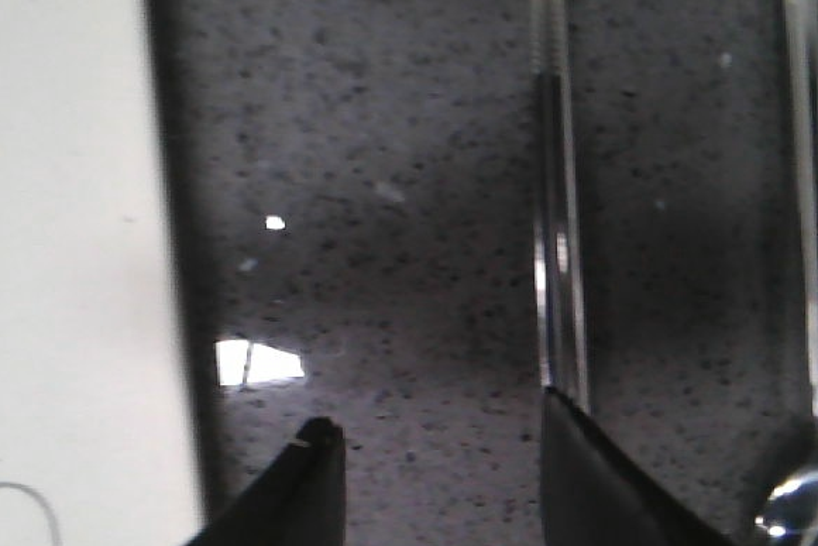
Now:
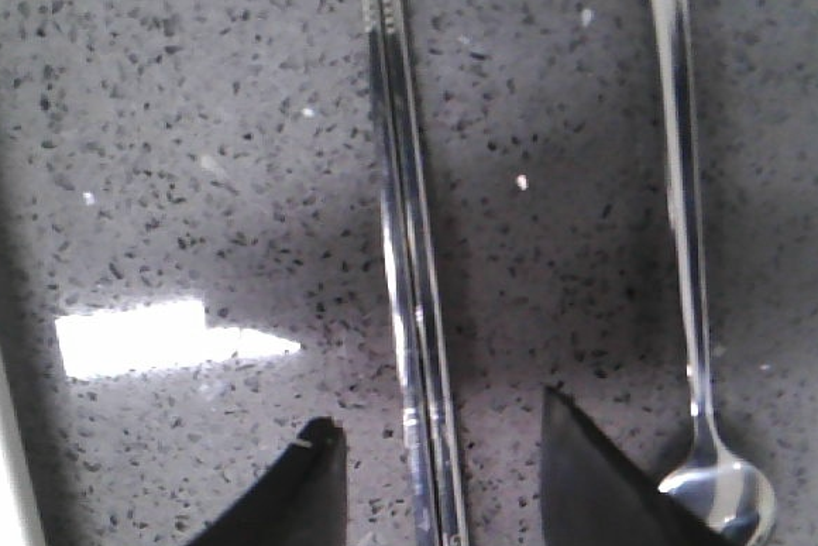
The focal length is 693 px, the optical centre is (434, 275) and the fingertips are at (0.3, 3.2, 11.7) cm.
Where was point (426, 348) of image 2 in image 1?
[567, 357]
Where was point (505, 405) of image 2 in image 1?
[635, 411]
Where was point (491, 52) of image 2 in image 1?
[640, 91]
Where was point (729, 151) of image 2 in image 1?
out of view
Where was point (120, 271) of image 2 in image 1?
[295, 287]
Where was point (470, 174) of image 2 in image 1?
[614, 198]
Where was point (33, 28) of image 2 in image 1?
[238, 70]
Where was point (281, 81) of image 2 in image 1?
[452, 116]
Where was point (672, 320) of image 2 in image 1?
[791, 332]
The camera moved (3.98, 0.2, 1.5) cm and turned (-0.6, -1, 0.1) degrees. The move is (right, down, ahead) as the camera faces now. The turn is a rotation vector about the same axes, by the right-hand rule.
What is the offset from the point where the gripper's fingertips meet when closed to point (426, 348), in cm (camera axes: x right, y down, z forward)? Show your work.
Match in image 1: (567, 357)
Lens distortion: small
With the camera's turn undone = (567, 357) rotated by (0.6, 1, -0.1) degrees = (580, 350)
Parallax in x = 580 - 426 = 154 px
Pixels from centre = 580 - 434 = 146 px
Depth = (focal length · move right - pixels from centre · move ahead) / parallax = (693 · 3.98 - 146 · 1.5) / 154 = (2758.14 - 219) / 154 = 2539.14 / 154 = 16.5 cm
Right of the camera = (x - centre x) · depth / focal length = (426 - 434) · 16.5 / 693 = -0.2 cm
Down from the camera = (y - centre y) · depth / focal length = (348 - 275) · 16.5 / 693 = 1.7 cm
Offset = (right, down, depth) - fingertips = (-0.2, 1.7, 16.5) - (0.3, 3.2, 11.7) = (-0.5, -1.5, 4.8) cm
Between the fingers? no
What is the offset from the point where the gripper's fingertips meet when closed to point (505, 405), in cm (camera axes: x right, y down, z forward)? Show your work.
Match in image 1: (635, 411)
Lens distortion: small
With the camera's turn undone = (635, 411) rotated by (0.6, 1, -0.1) degrees = (648, 404)
Parallax in x = 648 - 505 = 143 px
Pixels from centre = 648 - 434 = 214 px
Depth = (focal length · move right - pixels from centre · move ahead) / parallax = (693 · 3.98 - 214 · 1.5) / 143 = (2758.14 - 321) / 143 = 2437.14 / 143 = 17.0 cm
Right of the camera = (x - centre x) · depth / focal length = (505 - 434) · 17.0 / 693 = 1.7 cm
Down from the camera = (y - centre y) · depth / focal length = (405 - 275) · 17.0 / 693 = 3.2 cm
Offset = (right, down, depth) - fingertips = (1.7, 3.2, 17.0) - (0.3, 3.2, 11.7) = (1.4, 0.0, 5.3) cm
Between the fingers? no
